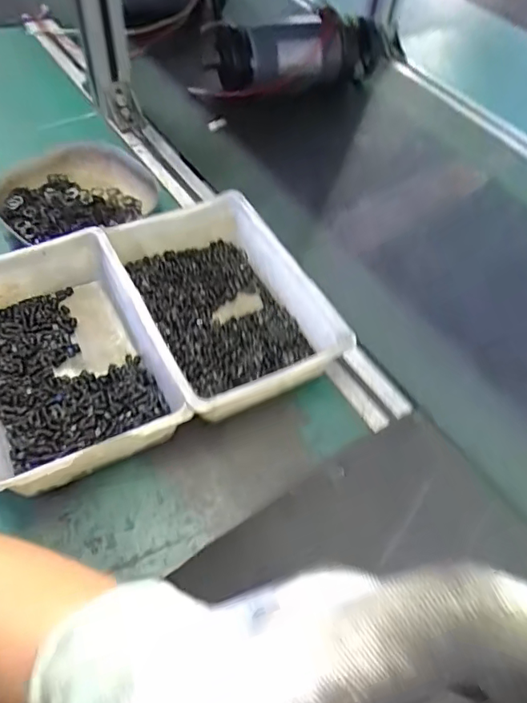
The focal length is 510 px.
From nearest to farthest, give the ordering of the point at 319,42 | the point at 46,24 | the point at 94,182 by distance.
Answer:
the point at 94,182 → the point at 319,42 → the point at 46,24

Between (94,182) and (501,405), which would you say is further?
(94,182)

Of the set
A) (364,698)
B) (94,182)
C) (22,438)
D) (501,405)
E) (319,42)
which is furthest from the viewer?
(319,42)

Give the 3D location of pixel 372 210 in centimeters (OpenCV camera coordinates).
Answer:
(12.1, -15.6, 55.9)

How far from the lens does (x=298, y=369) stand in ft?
1.24

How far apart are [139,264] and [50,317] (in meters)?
0.09

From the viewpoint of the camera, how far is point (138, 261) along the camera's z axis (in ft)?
1.57

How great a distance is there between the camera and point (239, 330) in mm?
440

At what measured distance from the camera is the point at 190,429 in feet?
1.29

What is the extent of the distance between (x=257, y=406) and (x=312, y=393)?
0.158 feet

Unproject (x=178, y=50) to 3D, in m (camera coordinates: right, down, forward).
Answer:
(-0.115, -0.407, 0.695)

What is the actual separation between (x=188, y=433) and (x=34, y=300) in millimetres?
188

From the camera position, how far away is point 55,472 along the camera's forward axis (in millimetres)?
333

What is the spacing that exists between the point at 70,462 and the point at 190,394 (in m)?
0.09

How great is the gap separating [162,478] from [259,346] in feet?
0.42

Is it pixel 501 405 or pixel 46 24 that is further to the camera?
pixel 46 24

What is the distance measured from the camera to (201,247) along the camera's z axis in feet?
1.64

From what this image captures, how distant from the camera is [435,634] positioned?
98 mm

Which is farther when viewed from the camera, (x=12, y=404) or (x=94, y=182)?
(x=94, y=182)

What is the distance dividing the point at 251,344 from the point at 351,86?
459mm

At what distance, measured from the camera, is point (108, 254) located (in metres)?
0.43

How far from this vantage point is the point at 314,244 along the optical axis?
512mm

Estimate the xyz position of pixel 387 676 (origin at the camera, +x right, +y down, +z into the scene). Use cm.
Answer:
(2.5, 6.5, 10.2)
